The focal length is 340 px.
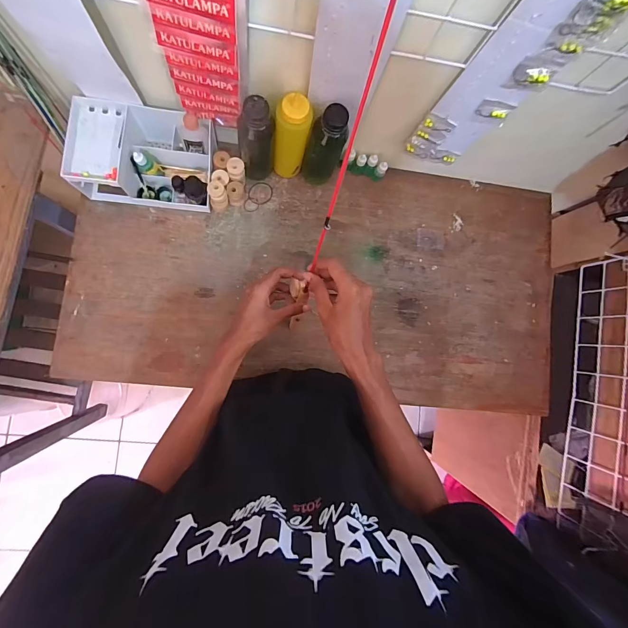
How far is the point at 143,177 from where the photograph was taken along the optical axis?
61.4 centimetres

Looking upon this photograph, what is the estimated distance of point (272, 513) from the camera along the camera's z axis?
268 millimetres

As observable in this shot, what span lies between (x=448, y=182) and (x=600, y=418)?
0.562m

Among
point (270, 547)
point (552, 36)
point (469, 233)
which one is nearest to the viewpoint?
point (270, 547)

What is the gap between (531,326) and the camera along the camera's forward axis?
29.83 inches

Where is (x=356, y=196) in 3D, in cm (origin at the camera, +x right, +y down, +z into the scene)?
(8.8, -24.8, 70.9)

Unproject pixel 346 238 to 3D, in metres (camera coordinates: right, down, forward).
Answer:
(0.066, -0.159, 0.708)

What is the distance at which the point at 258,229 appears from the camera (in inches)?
26.76

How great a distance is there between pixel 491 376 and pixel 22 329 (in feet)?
5.102

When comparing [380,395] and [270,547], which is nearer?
[270,547]

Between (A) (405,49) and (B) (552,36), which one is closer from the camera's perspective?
(B) (552,36)

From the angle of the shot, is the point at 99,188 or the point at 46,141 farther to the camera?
the point at 99,188

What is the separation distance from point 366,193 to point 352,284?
0.367m

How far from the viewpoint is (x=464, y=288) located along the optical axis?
2.438 ft

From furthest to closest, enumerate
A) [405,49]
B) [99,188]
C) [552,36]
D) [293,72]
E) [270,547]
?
[99,188] > [293,72] > [405,49] > [552,36] > [270,547]

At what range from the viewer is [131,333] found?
2.055 feet

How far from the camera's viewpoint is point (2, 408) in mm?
990

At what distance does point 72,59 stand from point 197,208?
277 millimetres

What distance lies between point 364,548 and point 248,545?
0.275 ft

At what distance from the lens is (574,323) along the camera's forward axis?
77.9cm

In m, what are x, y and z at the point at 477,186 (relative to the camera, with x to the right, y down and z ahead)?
(0.356, -0.282, 0.756)

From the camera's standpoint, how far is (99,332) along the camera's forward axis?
0.617 metres

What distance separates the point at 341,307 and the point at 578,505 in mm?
681
